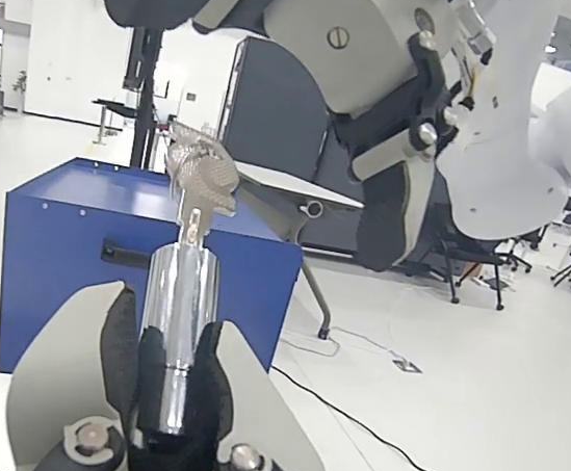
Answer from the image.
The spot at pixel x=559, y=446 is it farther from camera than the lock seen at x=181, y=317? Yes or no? Yes.
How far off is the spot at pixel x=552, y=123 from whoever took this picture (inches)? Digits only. 19.3
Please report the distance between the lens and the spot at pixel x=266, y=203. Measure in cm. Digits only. 274.3
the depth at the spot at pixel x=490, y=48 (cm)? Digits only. 28.3
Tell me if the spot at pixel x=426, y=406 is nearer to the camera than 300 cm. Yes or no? Yes.
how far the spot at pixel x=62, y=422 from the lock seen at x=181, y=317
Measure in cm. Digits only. 4.0
